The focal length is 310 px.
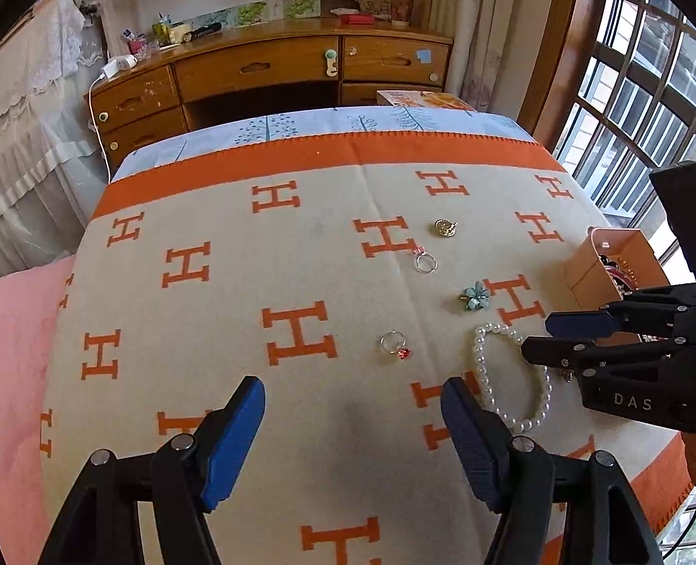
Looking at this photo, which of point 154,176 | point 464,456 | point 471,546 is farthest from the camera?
point 154,176

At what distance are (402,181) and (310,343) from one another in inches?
7.72

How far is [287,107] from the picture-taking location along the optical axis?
33.88 inches

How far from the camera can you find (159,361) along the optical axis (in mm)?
189

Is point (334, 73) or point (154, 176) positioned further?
point (334, 73)

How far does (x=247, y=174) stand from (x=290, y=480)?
11.64 inches

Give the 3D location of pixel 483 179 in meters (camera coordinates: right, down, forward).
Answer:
(0.156, -0.122, 0.317)

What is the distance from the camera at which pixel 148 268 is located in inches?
9.33

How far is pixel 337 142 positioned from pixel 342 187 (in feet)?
0.31

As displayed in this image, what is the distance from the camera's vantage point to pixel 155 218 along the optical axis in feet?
0.90

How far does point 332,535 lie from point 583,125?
3.588 ft

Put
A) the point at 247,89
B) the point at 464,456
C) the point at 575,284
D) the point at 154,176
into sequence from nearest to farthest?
the point at 464,456
the point at 575,284
the point at 154,176
the point at 247,89

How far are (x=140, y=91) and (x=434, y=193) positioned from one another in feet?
3.13

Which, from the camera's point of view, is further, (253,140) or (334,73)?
(334,73)

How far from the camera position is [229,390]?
181mm

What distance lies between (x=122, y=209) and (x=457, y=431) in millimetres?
392

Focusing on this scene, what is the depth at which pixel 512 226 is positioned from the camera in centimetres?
27.4

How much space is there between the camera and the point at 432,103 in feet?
2.23

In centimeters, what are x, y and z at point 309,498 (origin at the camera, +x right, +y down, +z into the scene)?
(-2.2, 12.5, 14.4)

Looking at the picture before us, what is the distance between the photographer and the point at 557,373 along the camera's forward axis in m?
0.19

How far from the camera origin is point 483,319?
0.704ft

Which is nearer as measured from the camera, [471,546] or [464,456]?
[464,456]

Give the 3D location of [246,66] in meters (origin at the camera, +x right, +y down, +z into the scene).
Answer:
(-0.294, -0.642, 0.699)
